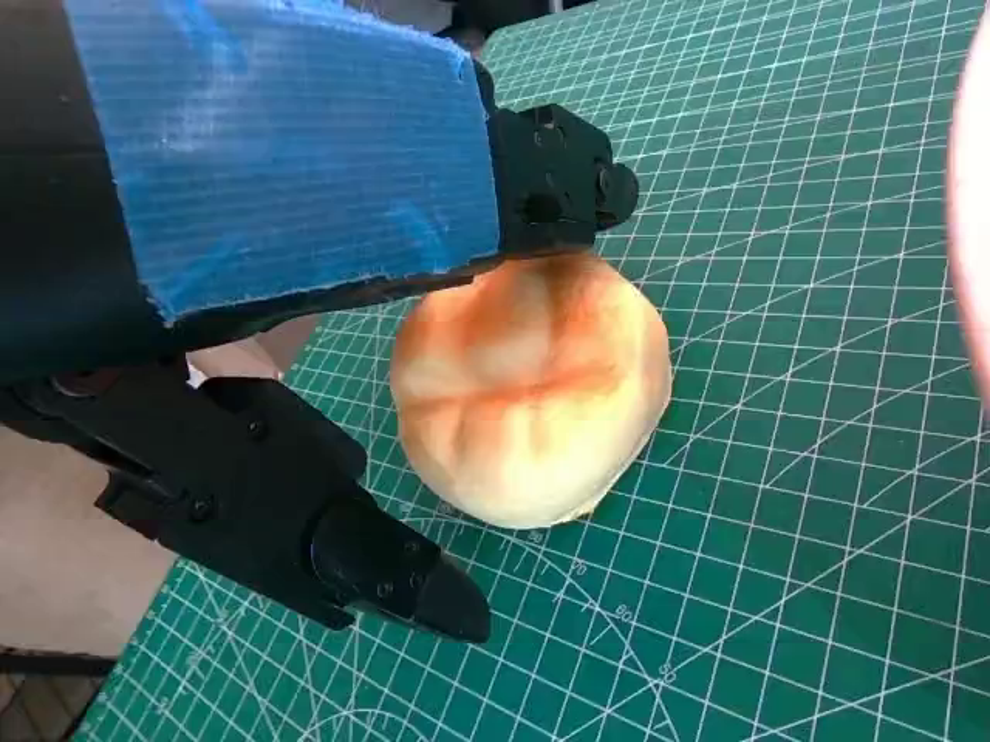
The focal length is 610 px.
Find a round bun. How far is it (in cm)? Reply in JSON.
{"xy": [531, 390], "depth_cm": 14.0}
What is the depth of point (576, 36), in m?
0.30
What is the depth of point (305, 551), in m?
0.09
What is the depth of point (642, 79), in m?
0.25
